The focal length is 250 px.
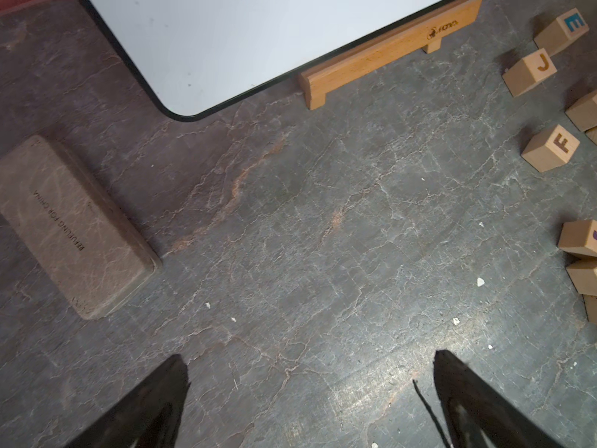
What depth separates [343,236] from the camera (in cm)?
26.8

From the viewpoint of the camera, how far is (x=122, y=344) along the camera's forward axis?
0.836 ft

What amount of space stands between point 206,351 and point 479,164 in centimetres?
35.1

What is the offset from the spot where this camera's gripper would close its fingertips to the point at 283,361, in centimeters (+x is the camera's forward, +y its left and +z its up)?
(15.8, 1.9, -7.9)

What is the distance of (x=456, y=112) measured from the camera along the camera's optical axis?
0.935ft

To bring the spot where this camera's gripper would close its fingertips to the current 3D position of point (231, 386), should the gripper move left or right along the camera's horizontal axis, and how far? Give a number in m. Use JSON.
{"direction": "left", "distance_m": 0.070}

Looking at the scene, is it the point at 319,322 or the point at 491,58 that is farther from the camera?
the point at 491,58

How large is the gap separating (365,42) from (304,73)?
2.66 inches

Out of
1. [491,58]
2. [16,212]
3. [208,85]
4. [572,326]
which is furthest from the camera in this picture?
[491,58]

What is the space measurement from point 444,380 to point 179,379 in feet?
0.308

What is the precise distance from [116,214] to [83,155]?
0.260ft

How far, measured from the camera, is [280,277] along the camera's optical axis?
0.263 meters

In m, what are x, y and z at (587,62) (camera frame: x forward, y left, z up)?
(0.294, -0.361, 0.189)

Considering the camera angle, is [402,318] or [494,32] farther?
[494,32]

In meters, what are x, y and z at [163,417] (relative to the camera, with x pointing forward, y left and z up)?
(0.084, 0.043, -0.059)

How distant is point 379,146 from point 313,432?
286 mm

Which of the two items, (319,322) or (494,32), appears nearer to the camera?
(319,322)

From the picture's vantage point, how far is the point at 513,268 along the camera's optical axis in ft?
0.872

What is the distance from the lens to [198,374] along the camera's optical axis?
0.826 feet

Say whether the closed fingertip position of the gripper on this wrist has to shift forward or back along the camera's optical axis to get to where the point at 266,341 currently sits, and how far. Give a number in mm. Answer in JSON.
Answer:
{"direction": "forward", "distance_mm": 160}

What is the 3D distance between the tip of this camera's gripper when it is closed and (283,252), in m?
0.173

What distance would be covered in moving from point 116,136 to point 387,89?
303 millimetres

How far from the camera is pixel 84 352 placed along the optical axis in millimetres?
254

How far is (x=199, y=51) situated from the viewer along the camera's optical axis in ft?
0.624

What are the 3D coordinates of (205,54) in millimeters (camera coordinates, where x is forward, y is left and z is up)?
(193, 70, 120)

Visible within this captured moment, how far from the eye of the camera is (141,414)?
0.239 ft

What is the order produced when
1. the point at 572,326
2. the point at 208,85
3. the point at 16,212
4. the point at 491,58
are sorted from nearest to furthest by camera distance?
the point at 208,85 < the point at 16,212 < the point at 572,326 < the point at 491,58
